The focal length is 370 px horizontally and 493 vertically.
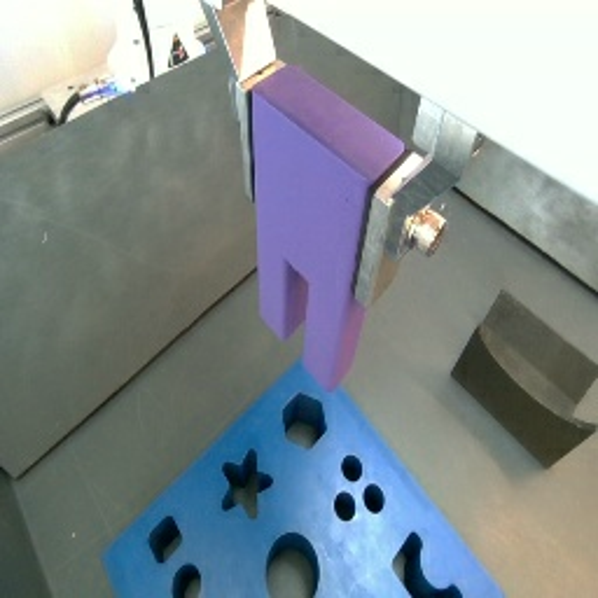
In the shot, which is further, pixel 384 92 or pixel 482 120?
pixel 384 92

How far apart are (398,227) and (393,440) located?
31.9 centimetres

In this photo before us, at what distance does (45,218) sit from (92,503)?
21.5cm

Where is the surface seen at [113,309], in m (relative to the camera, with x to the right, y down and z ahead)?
(-0.195, 0.006, 0.398)

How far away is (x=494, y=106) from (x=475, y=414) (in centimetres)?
40.2

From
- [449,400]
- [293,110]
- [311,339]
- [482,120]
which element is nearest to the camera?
[482,120]

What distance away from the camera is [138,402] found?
40.3cm

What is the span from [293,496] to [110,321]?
24.2 cm

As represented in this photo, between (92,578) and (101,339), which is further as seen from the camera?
(101,339)

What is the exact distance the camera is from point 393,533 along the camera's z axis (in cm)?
30.3

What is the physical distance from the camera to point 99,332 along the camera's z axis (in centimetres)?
39.1

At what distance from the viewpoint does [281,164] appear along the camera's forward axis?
135 millimetres

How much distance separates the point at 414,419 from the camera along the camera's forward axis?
406 mm

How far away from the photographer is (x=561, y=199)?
1.609 feet

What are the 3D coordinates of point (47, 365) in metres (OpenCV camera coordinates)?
(-0.246, 0.048, 0.365)

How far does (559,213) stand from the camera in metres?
0.498

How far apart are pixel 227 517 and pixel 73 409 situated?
196 millimetres

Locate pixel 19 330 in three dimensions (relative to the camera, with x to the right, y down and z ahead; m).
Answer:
(-0.263, 0.021, 0.350)

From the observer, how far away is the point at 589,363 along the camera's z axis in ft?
1.330

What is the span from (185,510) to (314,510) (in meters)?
0.108

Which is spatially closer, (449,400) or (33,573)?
(33,573)

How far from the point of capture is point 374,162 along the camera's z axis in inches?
4.46

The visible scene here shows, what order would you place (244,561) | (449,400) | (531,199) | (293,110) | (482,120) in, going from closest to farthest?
(482,120) < (293,110) < (244,561) < (449,400) < (531,199)
